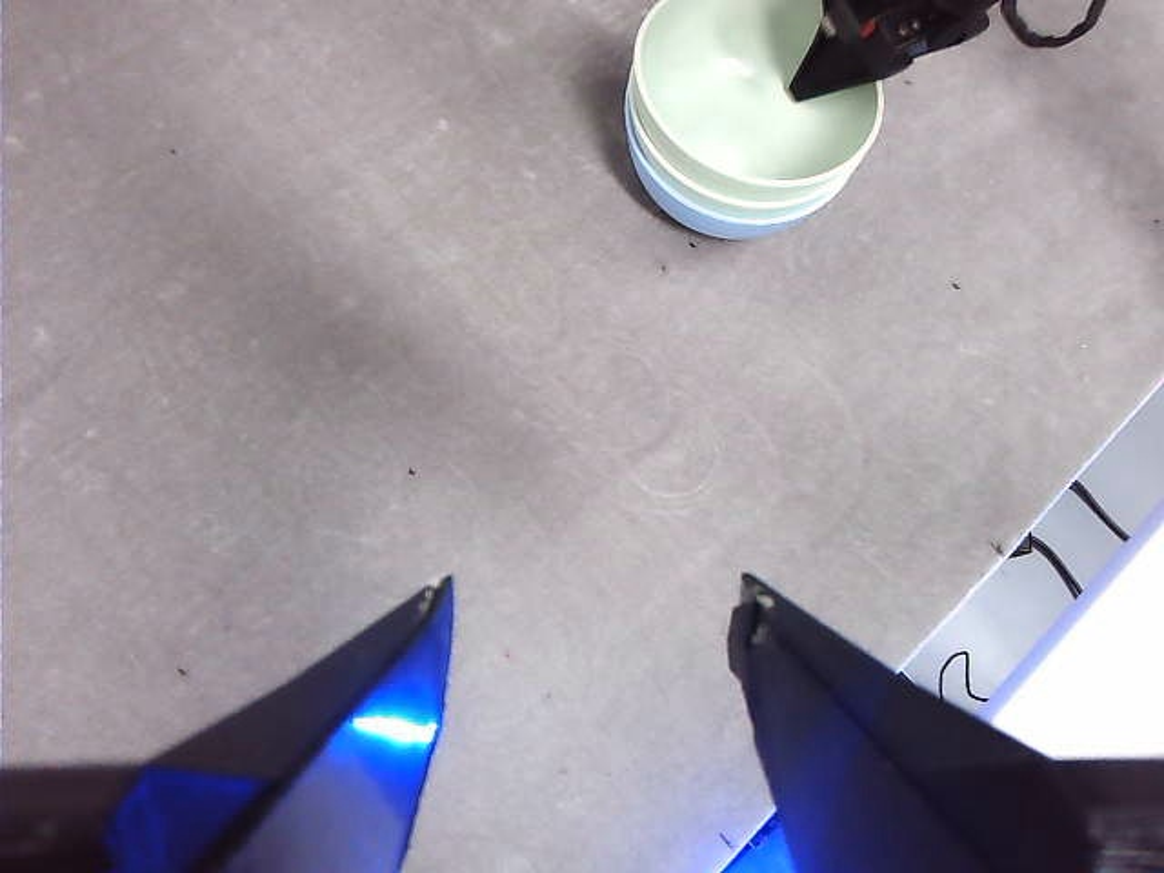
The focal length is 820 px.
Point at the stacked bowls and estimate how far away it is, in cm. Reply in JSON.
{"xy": [755, 119], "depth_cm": 49.6}
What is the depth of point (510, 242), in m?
0.495
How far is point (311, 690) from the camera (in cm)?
8.4
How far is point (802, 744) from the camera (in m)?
0.094
